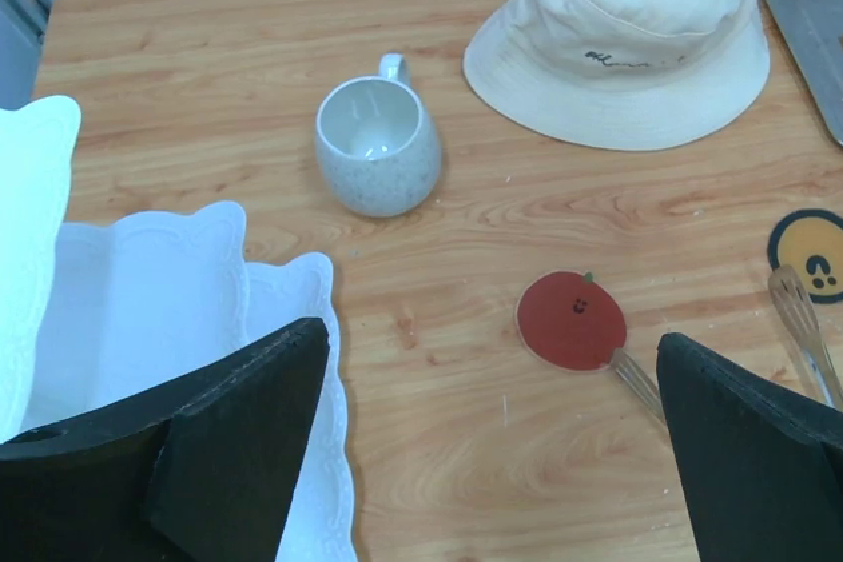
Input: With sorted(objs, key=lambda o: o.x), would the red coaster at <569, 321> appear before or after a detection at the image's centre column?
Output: after
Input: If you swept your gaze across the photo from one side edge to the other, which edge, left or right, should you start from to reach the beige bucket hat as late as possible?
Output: left
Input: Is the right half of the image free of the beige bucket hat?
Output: no
